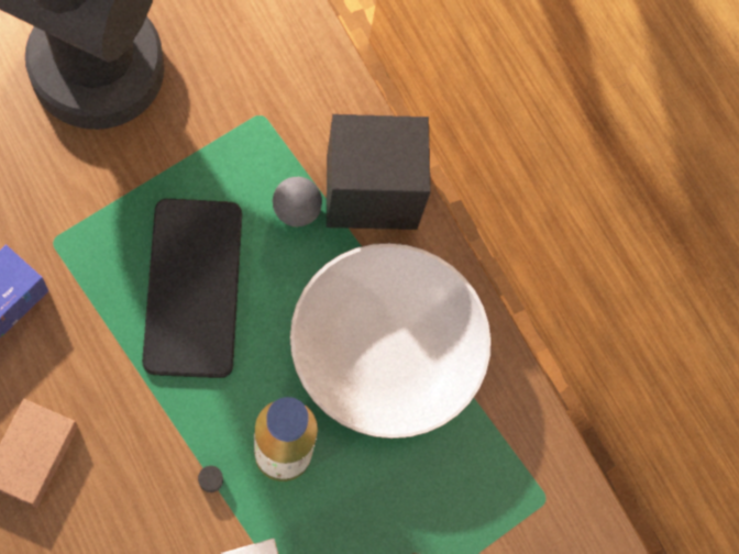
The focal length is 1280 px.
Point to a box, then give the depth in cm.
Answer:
(377,172), 103.7 cm

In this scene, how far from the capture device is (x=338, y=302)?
3.547 ft

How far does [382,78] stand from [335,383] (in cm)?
95.1

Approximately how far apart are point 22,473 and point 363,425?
0.894ft

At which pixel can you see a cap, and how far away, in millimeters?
(210, 478), 1023 millimeters

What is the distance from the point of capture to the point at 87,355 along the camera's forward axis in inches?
41.73

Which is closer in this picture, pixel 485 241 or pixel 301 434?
pixel 301 434

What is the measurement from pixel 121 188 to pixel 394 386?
0.959ft

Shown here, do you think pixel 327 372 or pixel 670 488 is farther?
pixel 670 488

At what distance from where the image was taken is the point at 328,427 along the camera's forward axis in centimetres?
105.9

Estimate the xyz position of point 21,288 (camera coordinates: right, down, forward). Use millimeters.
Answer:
(-283, 9, 1035)

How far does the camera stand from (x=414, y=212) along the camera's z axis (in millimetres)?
1079

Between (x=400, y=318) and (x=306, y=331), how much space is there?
0.09 m

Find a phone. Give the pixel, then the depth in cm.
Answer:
(192, 288), 107.7 cm

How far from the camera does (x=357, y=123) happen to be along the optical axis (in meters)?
1.05

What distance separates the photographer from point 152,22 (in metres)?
1.13

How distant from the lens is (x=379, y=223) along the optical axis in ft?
3.62

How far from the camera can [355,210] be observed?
1.07 metres

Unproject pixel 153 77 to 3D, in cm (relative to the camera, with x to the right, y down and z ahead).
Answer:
(-18.7, -17.3, 110.7)

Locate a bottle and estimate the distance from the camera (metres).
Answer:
[285,439], 0.913 metres
